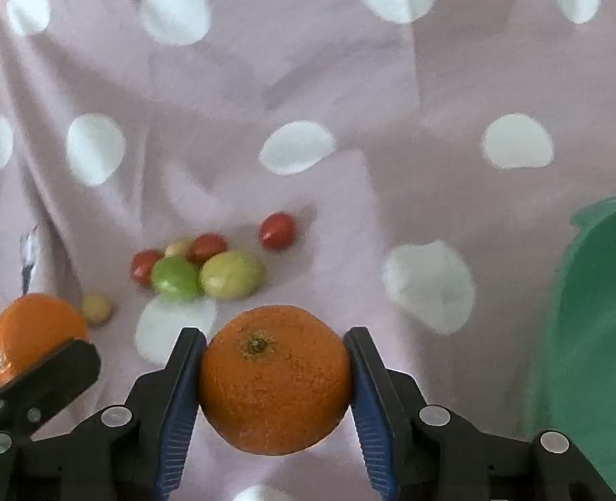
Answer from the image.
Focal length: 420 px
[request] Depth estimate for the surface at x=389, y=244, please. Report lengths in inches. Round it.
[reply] The surface at x=389, y=244 sits about 10 inches away.
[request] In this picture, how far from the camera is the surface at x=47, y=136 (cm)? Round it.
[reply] That's 34 centimetres.
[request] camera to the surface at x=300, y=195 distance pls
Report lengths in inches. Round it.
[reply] I'd say 13 inches.
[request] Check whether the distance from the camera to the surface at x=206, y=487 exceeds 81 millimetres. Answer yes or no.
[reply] Yes
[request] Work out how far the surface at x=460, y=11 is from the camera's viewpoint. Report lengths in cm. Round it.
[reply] Around 31 centimetres.
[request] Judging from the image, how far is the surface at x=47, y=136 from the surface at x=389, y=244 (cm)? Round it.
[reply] Straight line: 34 centimetres.
